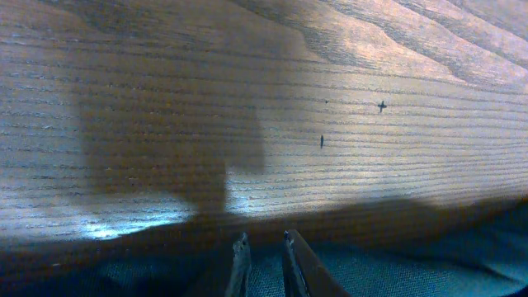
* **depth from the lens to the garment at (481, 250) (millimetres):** 168
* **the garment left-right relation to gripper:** right
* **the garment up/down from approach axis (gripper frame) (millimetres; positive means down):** 60
